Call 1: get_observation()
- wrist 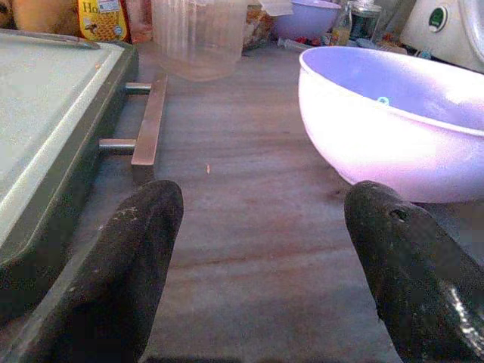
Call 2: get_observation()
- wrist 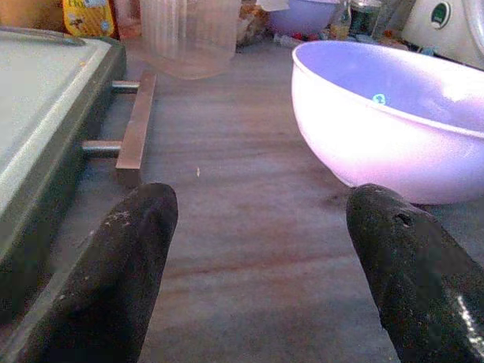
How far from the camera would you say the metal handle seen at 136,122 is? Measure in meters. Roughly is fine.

0.19

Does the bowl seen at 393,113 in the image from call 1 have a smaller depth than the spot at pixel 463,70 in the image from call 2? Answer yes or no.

Yes

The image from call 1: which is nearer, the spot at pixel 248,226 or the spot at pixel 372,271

spot at pixel 372,271

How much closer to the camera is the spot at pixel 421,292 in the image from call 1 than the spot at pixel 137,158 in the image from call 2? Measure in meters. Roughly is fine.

0.10

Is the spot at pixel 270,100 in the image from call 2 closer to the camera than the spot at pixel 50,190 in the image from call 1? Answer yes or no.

No

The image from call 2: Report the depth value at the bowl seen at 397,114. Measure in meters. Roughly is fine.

0.12

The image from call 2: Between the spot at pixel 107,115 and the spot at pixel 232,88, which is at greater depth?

spot at pixel 232,88

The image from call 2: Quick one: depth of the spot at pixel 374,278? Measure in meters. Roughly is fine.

0.08

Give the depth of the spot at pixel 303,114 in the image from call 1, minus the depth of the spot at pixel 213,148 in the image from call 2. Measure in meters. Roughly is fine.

-0.03

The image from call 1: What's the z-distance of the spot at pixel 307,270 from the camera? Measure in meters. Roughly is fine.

0.13

